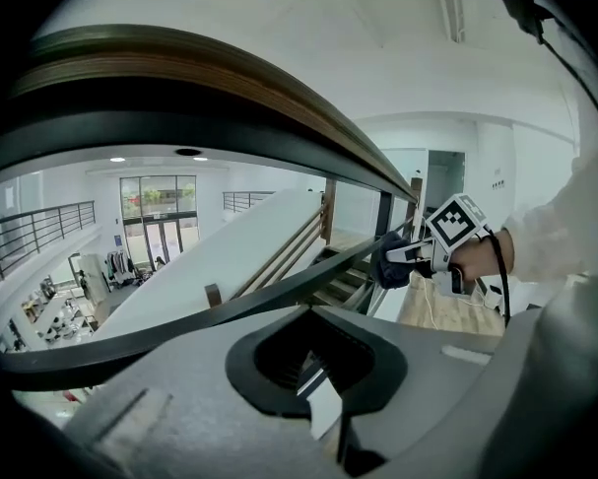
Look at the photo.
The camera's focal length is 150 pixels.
Could you estimate how far the cloth near <392, 261> is from the camera?

about 29 centimeters

Could you estimate how far the spot at pixel <423, 243> is from the camera?

about 22 centimeters

Could you estimate how far the spot at pixel <247, 275> is from the camera?

about 183 centimeters

Could you estimate how far the spot at pixel <193, 285> is from the camera?

about 140 centimeters

Could you estimate how far the spot at pixel <242, 244> is from the camera?

about 170 centimeters

Could you estimate how far the spot at pixel <367, 222> is from the camera?

about 388 centimeters

I'd like the distance from the camera to the spot at pixel <306, 204>.

about 225 centimeters

How much distance separates the camera from the spot at pixel <425, 127>?

about 220 centimeters

